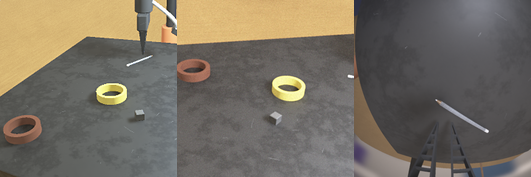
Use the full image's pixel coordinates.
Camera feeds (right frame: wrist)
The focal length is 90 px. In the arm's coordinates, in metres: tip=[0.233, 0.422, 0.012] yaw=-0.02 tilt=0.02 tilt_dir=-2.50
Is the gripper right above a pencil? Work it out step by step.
Pencil: at (460, 115)
Spot straight below the gripper: (445, 115)
Error right in the image ≈ 0.026 m
Error up in the image ≈ 0.007 m
Image right, in the arm's axes = (cos(yaw), sin(yaw)) = (cos(-0.02), sin(-0.02)) = (1.000, -0.020)
Image up, in the arm's axes = (-sin(yaw), cos(yaw)) = (0.020, 1.000)
Move = error right * image right + error up * image up = 0.026 * (1.000, -0.020) + 0.007 * (0.020, 1.000) = (0.026, 0.006) m
Target = tip + move = (0.233, 0.422) + (0.026, 0.006) = (0.259, 0.428) m
Length of the move = sqrt(0.026^2 + 0.006^2) = 0.027 m
Lined up (within 0.02 m)? 0.027 >= 0.02, so no
